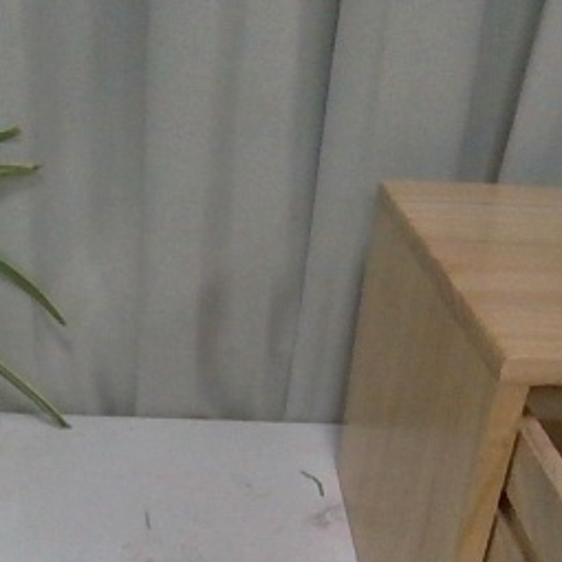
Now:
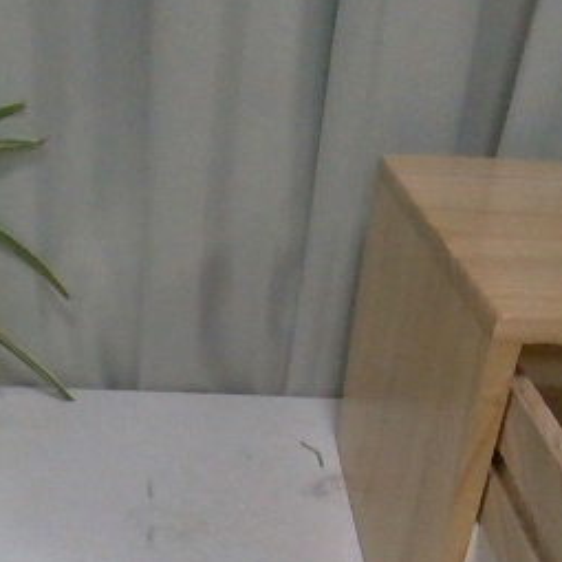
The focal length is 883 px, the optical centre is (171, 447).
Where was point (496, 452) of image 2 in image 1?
[503, 495]
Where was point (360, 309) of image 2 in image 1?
[360, 337]
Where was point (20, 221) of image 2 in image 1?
[15, 247]
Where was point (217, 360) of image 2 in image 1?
[215, 386]
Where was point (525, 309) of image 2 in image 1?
[532, 349]
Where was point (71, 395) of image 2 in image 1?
[67, 422]
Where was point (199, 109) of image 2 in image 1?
[196, 134]
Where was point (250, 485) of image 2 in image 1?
[249, 516]
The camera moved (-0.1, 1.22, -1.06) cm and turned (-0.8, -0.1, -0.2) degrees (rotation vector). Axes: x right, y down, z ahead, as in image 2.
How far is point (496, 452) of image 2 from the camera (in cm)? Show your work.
Same point in image 1: (503, 495)
Lens distortion: small
With the camera's turn undone = (503, 495) rotated by (0.8, 0.1, 0.2) degrees = (504, 484)
Shift in y = 484 - 452 = 32 px
Pixels from centre = 484 - 447 = 37 px
Depth = (focal length · move down - pixels from centre · move ahead) / shift = (883 · 1.22 - 37 · (-1.06)) / 32 = (1077.26 - (-39.22)) / 32 = 1116.48 / 32 = 34.9 cm
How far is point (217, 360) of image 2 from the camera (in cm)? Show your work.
Same point in image 1: (215, 386)
Lens distortion: small
With the camera's turn undone = (215, 386) rotated by (0.8, 0.1, 0.2) degrees = (217, 374)
Shift in y = 374 - 360 = 14 px
Pixels from centre = 374 - 447 = -73 px
Depth = (focal length · move down - pixels from centre · move ahead) / shift = (883 · 1.22 - (-73) · (-1.06)) / 14 = (1077.26 - 77.38) / 14 = 999.88 / 14 = 71.4 cm
